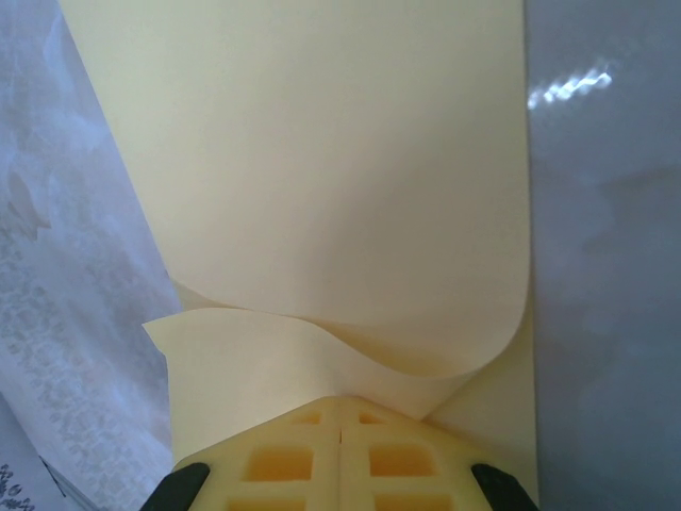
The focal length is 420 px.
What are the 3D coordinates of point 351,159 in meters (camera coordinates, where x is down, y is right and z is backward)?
(-0.016, 0.002, -0.065)

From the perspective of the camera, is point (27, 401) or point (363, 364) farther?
point (27, 401)

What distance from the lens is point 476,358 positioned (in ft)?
0.21

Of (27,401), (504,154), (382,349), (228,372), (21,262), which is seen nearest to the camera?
(504,154)

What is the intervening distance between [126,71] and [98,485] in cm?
39.1

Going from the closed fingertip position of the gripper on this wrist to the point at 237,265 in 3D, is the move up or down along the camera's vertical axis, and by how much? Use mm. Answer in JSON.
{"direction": "up", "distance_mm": 34}

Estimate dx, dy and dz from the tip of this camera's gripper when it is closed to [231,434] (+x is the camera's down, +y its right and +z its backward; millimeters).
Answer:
(18, -34, -34)

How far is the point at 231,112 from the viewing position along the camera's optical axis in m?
0.08

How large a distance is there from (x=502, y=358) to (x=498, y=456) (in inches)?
0.81

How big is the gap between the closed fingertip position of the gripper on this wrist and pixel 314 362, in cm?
1.5

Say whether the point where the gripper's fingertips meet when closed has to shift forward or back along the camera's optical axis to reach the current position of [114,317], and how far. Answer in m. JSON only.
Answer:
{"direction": "forward", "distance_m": 0.066}

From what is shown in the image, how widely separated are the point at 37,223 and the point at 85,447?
0.23 m

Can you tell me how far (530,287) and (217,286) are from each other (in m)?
0.07

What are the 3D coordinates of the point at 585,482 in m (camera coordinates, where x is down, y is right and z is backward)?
(0.034, 0.037, -0.063)

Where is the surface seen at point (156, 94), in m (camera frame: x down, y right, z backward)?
(-0.035, -0.038, -0.087)

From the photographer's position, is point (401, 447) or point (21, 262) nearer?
point (401, 447)

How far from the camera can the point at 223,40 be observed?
0.230ft

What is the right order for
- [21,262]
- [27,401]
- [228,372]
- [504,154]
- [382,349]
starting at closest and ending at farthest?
[504,154], [382,349], [228,372], [21,262], [27,401]

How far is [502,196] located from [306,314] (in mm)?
47

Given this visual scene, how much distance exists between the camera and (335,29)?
0.06 metres

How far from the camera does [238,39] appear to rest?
0.223ft

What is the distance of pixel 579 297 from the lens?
0.174 feet

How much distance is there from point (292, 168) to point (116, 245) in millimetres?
86

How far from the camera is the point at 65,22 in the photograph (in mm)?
98

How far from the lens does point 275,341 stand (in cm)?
9.6

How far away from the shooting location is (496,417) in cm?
6.8
